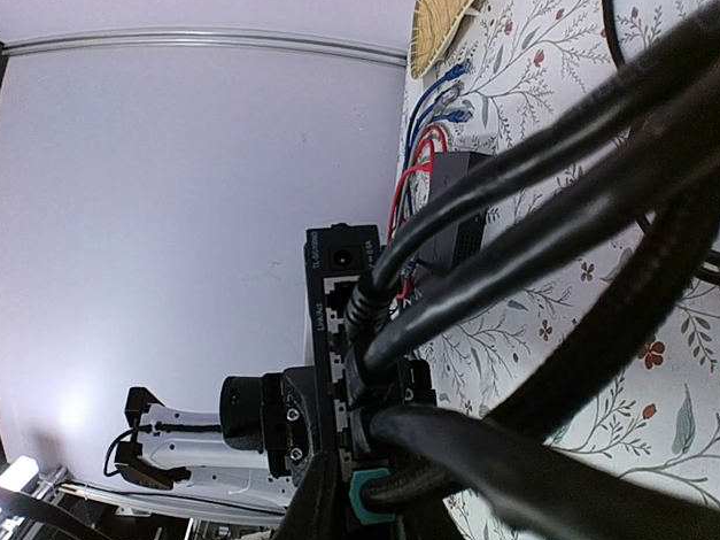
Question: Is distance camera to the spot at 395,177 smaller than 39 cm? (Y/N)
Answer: N

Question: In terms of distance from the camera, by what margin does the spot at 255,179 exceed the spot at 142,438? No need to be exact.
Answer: 39 cm

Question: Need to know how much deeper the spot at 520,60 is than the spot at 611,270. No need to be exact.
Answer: 10 cm

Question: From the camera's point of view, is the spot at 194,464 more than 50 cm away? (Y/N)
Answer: N

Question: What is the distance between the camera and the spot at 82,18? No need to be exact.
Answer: 55 cm

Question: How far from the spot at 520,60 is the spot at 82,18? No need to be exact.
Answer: 83 cm

